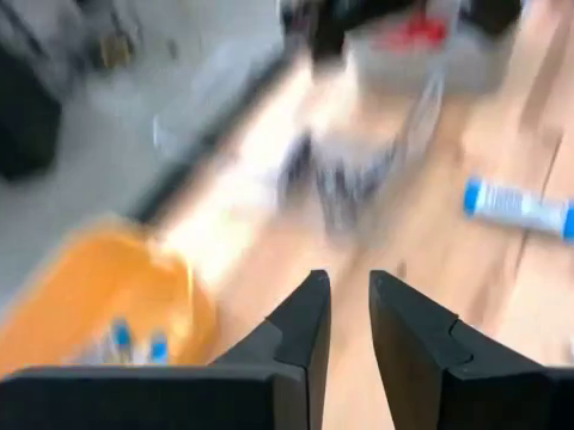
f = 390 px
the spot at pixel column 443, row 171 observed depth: 0.4 m
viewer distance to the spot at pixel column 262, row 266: 0.4 m
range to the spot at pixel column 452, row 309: 0.3 m
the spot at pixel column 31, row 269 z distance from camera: 1.7 m
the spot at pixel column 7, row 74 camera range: 2.1 m
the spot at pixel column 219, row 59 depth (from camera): 2.3 m
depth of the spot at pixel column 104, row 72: 2.7 m
